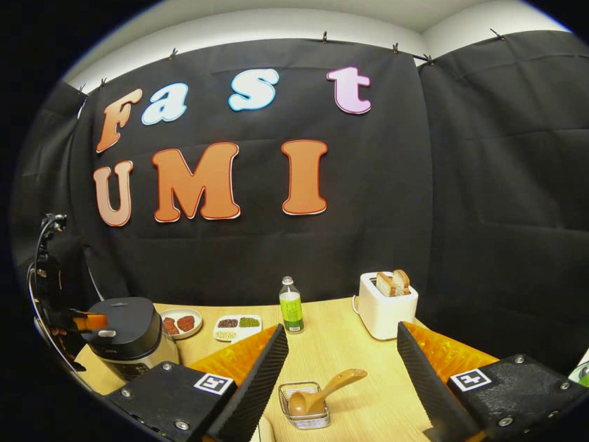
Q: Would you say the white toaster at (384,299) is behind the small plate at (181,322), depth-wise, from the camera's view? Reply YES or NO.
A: NO.
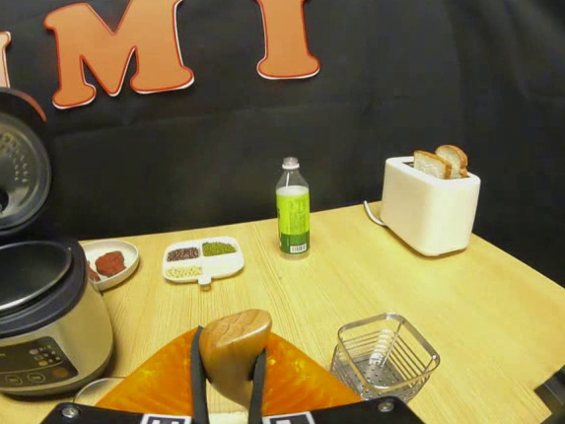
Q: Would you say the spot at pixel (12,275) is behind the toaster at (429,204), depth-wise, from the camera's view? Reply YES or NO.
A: NO.
